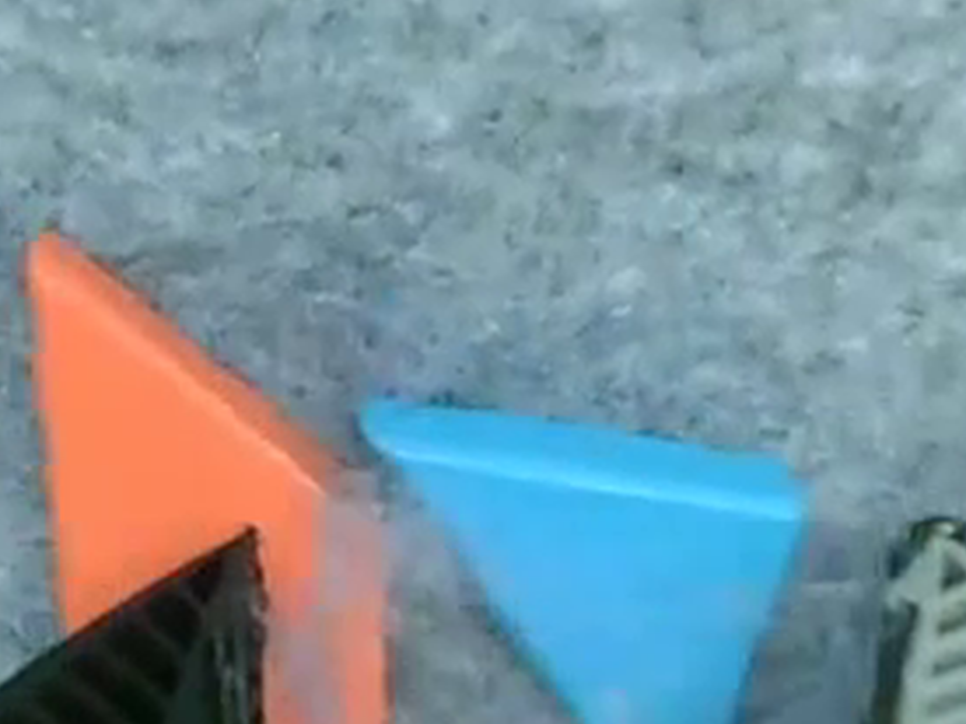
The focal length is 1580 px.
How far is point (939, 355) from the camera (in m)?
0.123
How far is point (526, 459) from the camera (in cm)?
11.8
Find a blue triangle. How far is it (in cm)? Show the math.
Location: (617, 568)
Edges: (515, 639), (751, 451)
Apparent size = √((751 − 515)² + (639 − 451)²) = 302 px
Actual size ≈ 2.3 cm
Distance from the camera = focal length × actual size / apparent size = 1580 × 2.3 / 302 = 12.0 cm
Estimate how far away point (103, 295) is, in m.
0.118
